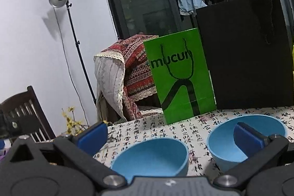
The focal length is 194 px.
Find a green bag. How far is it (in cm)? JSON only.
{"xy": [181, 77], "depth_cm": 60.1}
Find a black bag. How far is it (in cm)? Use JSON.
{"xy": [246, 51], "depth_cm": 52.3}
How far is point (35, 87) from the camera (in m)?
1.22
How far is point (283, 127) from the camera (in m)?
0.30
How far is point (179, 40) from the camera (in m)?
0.58
